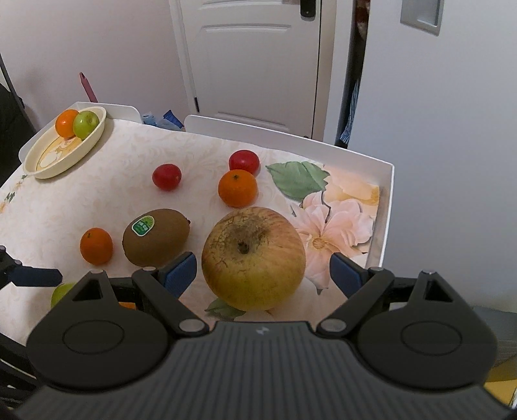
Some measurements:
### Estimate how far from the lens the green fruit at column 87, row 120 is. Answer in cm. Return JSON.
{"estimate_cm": 32.5}

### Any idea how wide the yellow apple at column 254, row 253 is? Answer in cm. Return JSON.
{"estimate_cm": 6.8}

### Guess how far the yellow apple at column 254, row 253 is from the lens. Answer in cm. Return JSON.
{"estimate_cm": 14.3}

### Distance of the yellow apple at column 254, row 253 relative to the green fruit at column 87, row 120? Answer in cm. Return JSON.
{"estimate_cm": 39.0}

